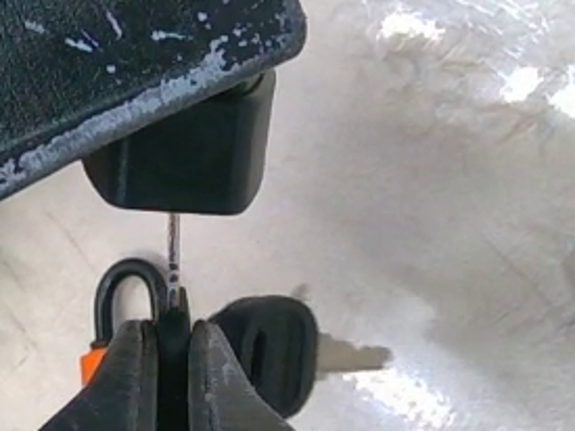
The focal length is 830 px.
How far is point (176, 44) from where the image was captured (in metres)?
0.10

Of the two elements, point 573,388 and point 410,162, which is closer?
point 573,388

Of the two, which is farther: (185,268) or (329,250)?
(185,268)

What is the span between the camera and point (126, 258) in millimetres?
287

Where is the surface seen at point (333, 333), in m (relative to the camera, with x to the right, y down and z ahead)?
(0.014, 0.036, 0.255)

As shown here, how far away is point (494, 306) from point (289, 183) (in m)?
0.07

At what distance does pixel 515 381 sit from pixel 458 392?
0.02 m

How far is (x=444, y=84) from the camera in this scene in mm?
245

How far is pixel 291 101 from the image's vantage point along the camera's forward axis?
0.27 meters

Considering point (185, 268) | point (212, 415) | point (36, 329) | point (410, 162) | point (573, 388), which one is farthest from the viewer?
point (36, 329)

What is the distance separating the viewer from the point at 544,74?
0.23 meters

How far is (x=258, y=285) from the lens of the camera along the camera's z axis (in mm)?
269

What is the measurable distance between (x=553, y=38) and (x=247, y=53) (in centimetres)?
15.5

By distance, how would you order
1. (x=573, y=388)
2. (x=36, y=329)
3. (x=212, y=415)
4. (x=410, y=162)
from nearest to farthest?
(x=212, y=415) < (x=573, y=388) < (x=410, y=162) < (x=36, y=329)

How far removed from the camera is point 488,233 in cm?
23.6

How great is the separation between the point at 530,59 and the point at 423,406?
3.98 inches

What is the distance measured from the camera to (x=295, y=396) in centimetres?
17.7

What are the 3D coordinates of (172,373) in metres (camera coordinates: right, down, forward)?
(-0.018, 0.025, 0.127)

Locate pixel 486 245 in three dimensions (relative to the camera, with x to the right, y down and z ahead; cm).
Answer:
(5.4, 0.9, 23.6)

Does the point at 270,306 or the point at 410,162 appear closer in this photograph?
the point at 270,306

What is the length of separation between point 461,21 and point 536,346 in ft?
0.30

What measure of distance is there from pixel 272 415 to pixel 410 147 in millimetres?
161

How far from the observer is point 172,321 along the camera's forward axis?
13.5 cm
